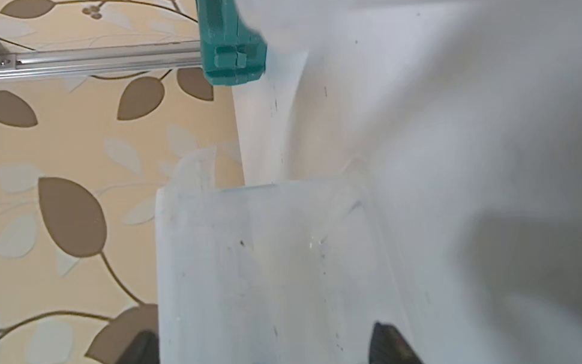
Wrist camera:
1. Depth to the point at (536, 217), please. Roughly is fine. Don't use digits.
Nine centimetres
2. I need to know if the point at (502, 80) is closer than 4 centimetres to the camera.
Nope
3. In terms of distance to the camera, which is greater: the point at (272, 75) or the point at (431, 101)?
The point at (272, 75)
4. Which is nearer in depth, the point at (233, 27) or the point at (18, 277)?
The point at (233, 27)
